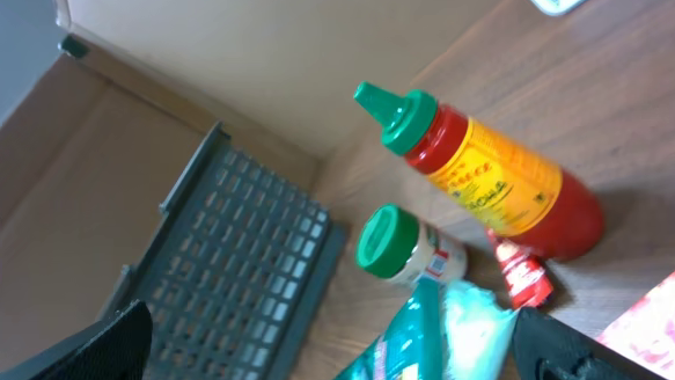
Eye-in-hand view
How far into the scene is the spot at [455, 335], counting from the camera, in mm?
267 mm.

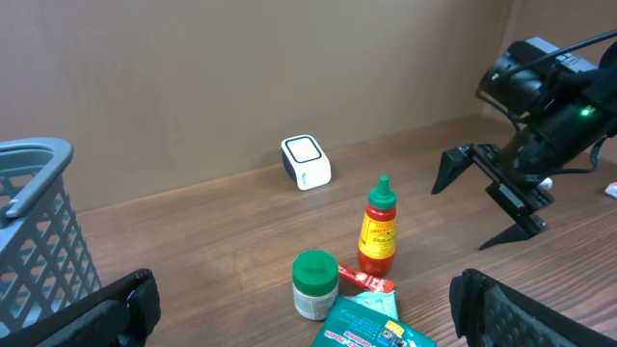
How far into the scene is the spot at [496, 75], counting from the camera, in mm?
344 mm.

